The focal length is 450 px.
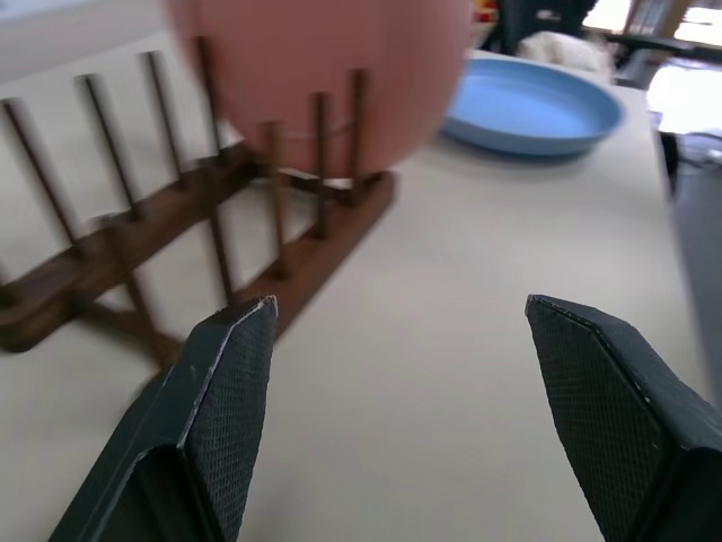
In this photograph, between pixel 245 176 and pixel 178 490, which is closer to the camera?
pixel 178 490

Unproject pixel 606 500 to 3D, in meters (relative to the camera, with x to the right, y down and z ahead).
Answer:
(0.040, 0.037, 0.071)

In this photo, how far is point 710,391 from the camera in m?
0.198

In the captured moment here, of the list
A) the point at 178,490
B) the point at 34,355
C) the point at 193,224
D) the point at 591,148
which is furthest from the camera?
the point at 591,148

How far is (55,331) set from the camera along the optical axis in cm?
21.1

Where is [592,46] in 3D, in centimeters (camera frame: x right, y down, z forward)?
(55.2, -53.9, 104.5)

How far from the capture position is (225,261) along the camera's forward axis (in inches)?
6.80

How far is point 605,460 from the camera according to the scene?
0.233 ft

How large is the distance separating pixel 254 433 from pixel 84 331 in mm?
172

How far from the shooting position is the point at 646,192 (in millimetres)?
341

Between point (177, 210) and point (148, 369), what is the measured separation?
109 mm

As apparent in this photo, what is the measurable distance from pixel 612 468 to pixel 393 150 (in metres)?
0.217

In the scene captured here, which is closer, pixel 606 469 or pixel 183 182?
pixel 606 469

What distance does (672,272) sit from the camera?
0.267 m

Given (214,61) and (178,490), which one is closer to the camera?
(178,490)

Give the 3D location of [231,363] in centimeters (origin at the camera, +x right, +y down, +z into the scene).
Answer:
(-2.2, 1.5, 7.5)

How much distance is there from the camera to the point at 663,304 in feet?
0.805

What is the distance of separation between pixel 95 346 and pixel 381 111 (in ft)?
0.605

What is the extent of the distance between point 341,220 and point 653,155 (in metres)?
0.311

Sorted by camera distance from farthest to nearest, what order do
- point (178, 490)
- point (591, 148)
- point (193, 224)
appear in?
point (591, 148) > point (193, 224) > point (178, 490)

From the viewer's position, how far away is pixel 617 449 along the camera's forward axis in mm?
68

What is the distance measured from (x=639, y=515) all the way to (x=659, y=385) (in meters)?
0.019

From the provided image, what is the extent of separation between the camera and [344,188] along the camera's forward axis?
0.916 ft
